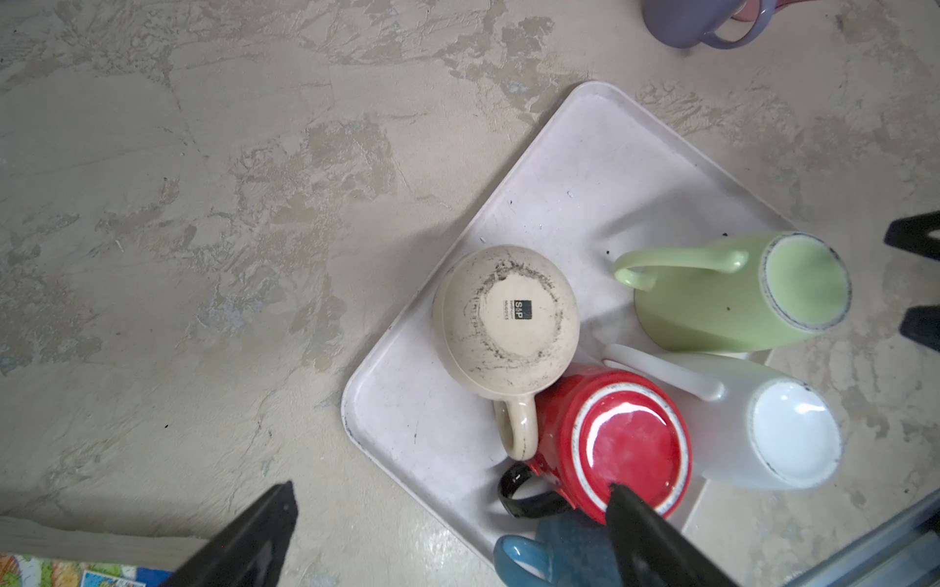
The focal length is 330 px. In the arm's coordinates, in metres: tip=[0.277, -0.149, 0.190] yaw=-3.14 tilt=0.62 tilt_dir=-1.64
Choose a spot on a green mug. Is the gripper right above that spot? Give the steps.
Green mug: pixel (742, 294)
Going straight down, the gripper lands at: (437, 385)
Gap right in the image ≈ 0.196 m
Gap up in the image ≈ 0.061 m
Image right, in the arm's axes = (cos(yaw), sin(yaw)) = (cos(-3.14), sin(-3.14)) = (-1.000, -0.002)
Image up, in the arm's axes = (-sin(yaw), cos(yaw)) = (0.002, -1.000)
Move = gap right * image right + gap up * image up = 0.196 * (-1.000, -0.002) + 0.061 * (0.002, -1.000) = (-0.196, -0.061) m
Goal = tip + move = (0.277, -0.149) + (-0.196, -0.061) = (0.081, -0.210) m
Distance to move = sqrt((-0.196)^2 + (-0.061)^2) = 0.205 m
Lined up (within 0.02 m)? 0.205 >= 0.02, so no
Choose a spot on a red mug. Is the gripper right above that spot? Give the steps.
Red mug: pixel (612, 426)
Going straight down, the gripper lands at: (437, 385)
Gap right in the image ≈ 0.099 m
Gap up in the image ≈ -0.012 m
Image right, in the arm's axes = (cos(yaw), sin(yaw)) = (cos(-3.14), sin(-3.14)) = (-1.000, -0.002)
Image up, in the arm's axes = (-sin(yaw), cos(yaw)) = (0.002, -1.000)
Move = gap right * image right + gap up * image up = 0.099 * (-1.000, -0.002) + (-0.012) * (0.002, -1.000) = (-0.099, 0.012) m
Goal = tip + move = (0.277, -0.149) + (-0.099, 0.012) = (0.178, -0.137) m
Distance to move = sqrt((-0.099)^2 + 0.012^2) = 0.100 m
Lined up (within 0.02 m)? 0.100 >= 0.02, so no
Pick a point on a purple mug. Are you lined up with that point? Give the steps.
Purple mug: pixel (683, 23)
Going straight down, the gripper lands at: (437, 385)
Gap right in the image ≈ 0.244 m
Gap up in the image ≈ 0.323 m
Image right, in the arm's axes = (cos(yaw), sin(yaw)) = (cos(-3.14), sin(-3.14)) = (-1.000, -0.002)
Image up, in the arm's axes = (-sin(yaw), cos(yaw)) = (0.002, -1.000)
Move = gap right * image right + gap up * image up = 0.244 * (-1.000, -0.002) + 0.323 * (0.002, -1.000) = (-0.243, -0.323) m
Goal = tip + move = (0.277, -0.149) + (-0.243, -0.323) = (0.034, -0.472) m
Distance to move = sqrt((-0.243)^2 + (-0.323)^2) = 0.404 m
Lined up (within 0.02 m)? 0.404 >= 0.02, so no
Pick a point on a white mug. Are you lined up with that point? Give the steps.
White mug: pixel (765, 439)
Going straight down, the gripper lands at: (437, 385)
Gap right in the image ≈ 0.174 m
Gap up in the image ≈ -0.015 m
Image right, in the arm's axes = (cos(yaw), sin(yaw)) = (cos(-3.14), sin(-3.14)) = (-1.000, -0.002)
Image up, in the arm's axes = (-sin(yaw), cos(yaw)) = (0.002, -1.000)
Move = gap right * image right + gap up * image up = 0.174 * (-1.000, -0.002) + (-0.015) * (0.002, -1.000) = (-0.174, 0.015) m
Goal = tip + move = (0.277, -0.149) + (-0.174, 0.015) = (0.103, -0.134) m
Distance to move = sqrt((-0.174)^2 + 0.015^2) = 0.175 m
Lined up (within 0.02 m)? 0.175 >= 0.02, so no
